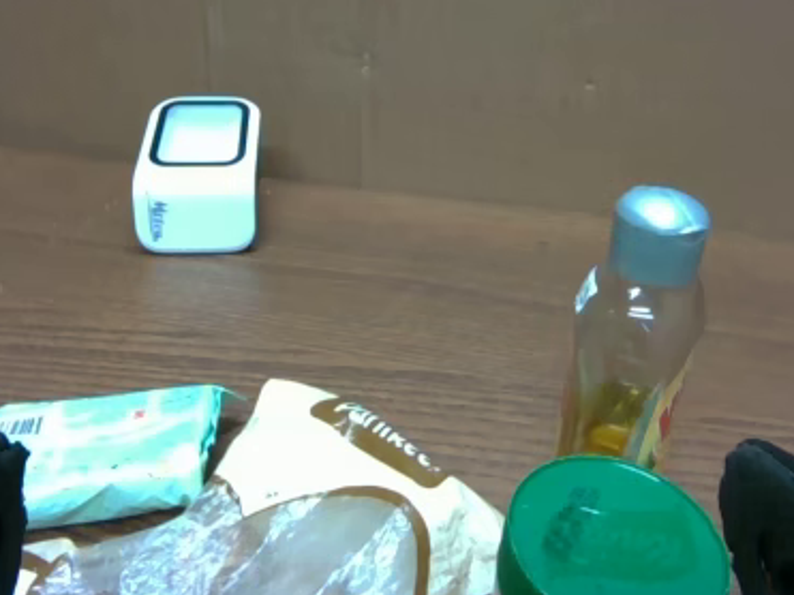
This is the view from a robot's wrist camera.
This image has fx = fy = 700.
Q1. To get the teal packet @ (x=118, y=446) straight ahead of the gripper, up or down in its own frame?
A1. down

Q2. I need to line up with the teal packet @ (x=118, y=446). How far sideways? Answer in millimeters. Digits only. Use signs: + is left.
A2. 123

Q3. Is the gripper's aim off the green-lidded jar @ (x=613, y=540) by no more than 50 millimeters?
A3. no

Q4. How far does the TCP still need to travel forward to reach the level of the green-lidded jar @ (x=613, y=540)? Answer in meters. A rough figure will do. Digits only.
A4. 0.08

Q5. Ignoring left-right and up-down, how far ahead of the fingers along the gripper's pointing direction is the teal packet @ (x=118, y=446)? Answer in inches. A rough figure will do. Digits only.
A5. 7

